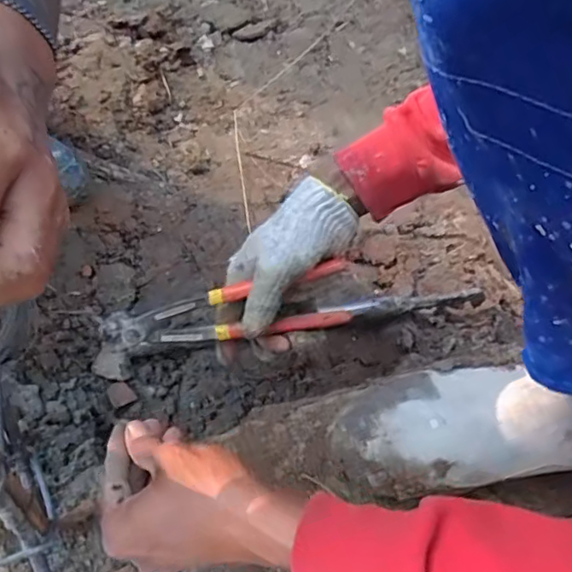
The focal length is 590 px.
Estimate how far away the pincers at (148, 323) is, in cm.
52.0
